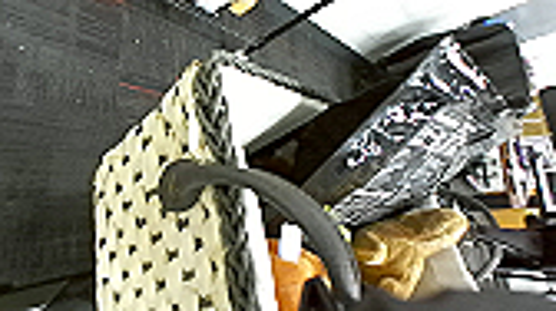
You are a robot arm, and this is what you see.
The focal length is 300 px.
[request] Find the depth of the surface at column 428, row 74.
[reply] 23.6 centimeters.
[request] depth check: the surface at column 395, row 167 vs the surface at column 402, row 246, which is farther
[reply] I'd go with the surface at column 402, row 246.
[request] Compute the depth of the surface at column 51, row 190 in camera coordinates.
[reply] It's 83.3 centimeters away.
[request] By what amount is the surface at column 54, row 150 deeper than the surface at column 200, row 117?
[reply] Something like 68.5 centimeters.
